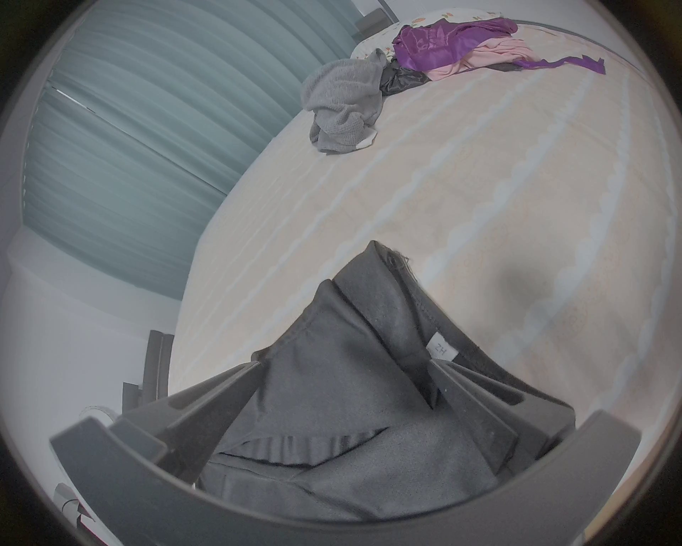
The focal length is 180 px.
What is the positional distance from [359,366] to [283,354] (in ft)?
0.271

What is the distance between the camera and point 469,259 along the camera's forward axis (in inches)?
4.47

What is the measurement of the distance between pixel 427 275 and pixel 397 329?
0.047m

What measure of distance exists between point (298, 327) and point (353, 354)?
0.219 ft

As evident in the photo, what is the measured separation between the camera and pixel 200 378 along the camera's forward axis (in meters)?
0.325

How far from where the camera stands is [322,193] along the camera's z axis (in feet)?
0.846

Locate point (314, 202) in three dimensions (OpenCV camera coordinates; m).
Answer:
(-0.039, -0.105, 0.264)

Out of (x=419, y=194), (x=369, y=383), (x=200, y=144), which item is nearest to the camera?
(x=369, y=383)

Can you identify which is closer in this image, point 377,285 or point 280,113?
point 377,285

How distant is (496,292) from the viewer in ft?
0.315

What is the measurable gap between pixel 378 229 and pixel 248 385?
0.159 meters

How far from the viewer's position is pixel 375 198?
0.621 ft

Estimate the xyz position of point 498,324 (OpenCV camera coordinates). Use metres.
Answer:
(0.097, 0.031, 0.089)

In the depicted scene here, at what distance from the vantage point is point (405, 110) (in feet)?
0.737

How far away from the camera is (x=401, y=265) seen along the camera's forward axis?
5.53 inches

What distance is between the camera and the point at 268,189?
1.459ft

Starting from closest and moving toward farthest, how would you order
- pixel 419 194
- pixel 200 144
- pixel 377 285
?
1. pixel 377 285
2. pixel 419 194
3. pixel 200 144

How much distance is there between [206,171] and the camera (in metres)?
1.075

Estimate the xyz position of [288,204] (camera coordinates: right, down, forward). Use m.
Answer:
(-0.096, -0.126, 0.319)

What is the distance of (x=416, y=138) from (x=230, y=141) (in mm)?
1407

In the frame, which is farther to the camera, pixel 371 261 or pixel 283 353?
pixel 283 353

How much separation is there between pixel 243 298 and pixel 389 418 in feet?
0.940
